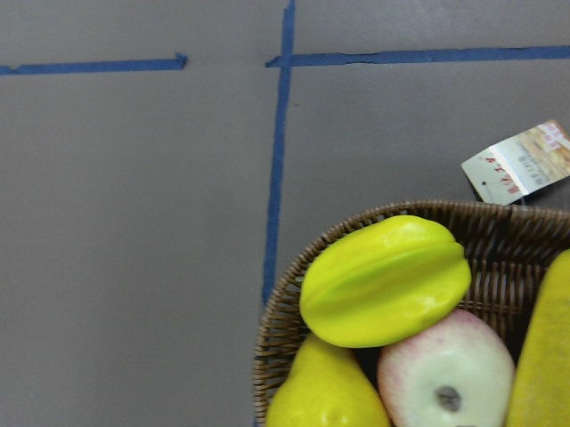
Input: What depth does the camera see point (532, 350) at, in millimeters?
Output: 217 millimeters.
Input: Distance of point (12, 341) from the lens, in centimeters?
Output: 36.4 centimeters.
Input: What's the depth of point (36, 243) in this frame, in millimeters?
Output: 368 millimeters.
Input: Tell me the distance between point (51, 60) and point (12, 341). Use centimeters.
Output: 25.8 centimeters.
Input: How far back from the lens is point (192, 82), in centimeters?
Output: 35.2 centimeters.
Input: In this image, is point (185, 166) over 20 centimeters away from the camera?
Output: Yes.
